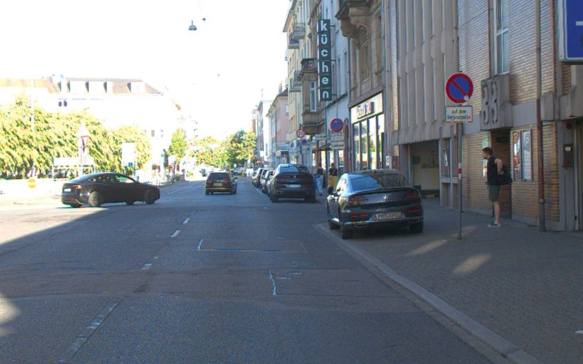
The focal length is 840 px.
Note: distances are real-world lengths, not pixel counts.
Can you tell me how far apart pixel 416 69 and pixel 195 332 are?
2220 cm

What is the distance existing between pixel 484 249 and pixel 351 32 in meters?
28.0

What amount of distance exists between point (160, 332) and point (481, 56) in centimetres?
1592

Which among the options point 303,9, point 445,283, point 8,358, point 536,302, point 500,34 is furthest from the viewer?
point 303,9

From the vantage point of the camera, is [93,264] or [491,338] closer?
[491,338]

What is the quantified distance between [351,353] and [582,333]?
2.22 metres

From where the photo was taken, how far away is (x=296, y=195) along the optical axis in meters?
37.7

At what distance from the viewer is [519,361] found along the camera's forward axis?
23.2 ft

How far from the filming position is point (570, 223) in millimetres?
17115

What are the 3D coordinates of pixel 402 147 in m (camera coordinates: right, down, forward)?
(4.36, -1.28, 32.99)

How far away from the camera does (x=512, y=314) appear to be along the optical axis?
904 cm

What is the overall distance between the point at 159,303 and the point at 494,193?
11.0 meters

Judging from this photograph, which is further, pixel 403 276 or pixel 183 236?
pixel 183 236

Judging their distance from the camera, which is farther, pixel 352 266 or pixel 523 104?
pixel 523 104

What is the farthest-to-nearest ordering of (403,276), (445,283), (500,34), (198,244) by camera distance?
(500,34) → (198,244) → (403,276) → (445,283)

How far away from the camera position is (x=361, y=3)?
38332mm

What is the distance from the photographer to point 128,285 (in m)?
11.2

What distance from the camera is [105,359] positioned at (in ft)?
22.5

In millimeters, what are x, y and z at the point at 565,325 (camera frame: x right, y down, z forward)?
(2623, 1316, 8192)

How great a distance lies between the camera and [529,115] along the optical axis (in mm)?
18642

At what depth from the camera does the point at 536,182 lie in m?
18.3

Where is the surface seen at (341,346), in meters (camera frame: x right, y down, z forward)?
(0.45, 1.41, 7.58)

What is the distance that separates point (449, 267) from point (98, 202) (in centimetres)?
2523
